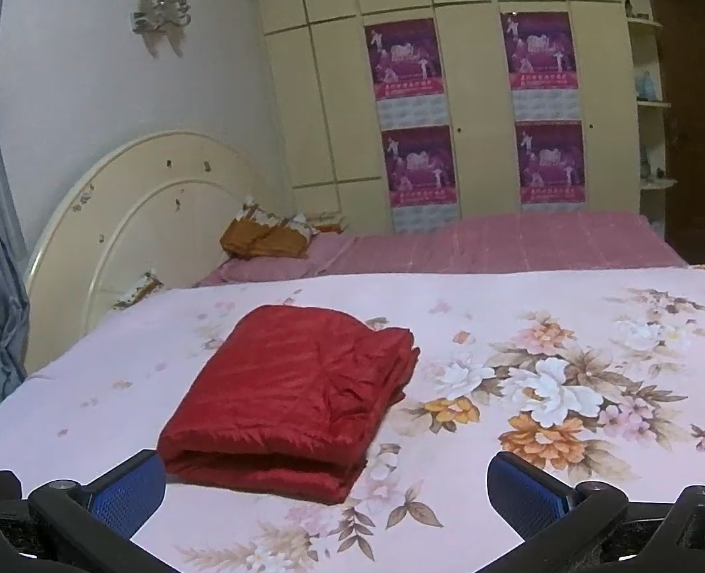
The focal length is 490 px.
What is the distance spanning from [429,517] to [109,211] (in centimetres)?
133.3

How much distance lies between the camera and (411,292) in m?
0.830

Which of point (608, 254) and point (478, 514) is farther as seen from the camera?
point (608, 254)

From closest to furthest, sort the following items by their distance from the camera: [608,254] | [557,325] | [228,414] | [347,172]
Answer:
[228,414] → [557,325] → [608,254] → [347,172]

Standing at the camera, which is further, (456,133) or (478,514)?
(456,133)

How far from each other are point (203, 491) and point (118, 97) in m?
1.492

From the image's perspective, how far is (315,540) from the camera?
350 mm

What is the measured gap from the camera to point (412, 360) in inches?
22.57

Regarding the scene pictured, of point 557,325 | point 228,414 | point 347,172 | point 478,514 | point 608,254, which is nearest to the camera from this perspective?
point 478,514

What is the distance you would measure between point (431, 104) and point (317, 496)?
237.2 cm

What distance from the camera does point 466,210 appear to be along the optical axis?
8.498 ft

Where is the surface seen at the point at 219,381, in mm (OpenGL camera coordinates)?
(-141, -99, -504)

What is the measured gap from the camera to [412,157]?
256.1 cm

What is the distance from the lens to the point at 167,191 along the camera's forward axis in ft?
5.363

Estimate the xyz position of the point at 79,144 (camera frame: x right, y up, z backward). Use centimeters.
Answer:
(-82.4, 45.7, -130.5)

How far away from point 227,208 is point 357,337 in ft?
5.265

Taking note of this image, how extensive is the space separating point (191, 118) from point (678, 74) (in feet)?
9.032

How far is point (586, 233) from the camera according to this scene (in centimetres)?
177.1

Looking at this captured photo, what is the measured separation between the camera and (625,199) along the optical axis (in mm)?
2343

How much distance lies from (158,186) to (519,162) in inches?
69.93

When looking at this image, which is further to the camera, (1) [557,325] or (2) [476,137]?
(2) [476,137]

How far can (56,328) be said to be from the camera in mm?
1131

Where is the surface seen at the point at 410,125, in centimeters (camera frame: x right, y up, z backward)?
(30.9, 85.2, -249.7)
